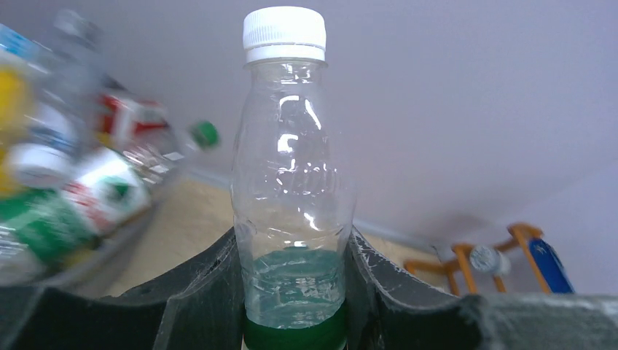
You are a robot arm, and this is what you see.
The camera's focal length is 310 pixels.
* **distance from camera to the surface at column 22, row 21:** 17.8 inches.
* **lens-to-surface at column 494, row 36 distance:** 18.5 inches.
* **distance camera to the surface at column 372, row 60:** 19.7 inches.
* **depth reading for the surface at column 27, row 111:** 9.9 inches.
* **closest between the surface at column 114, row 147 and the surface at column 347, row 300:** The surface at column 347, row 300.
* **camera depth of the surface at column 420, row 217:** 34.3 inches.
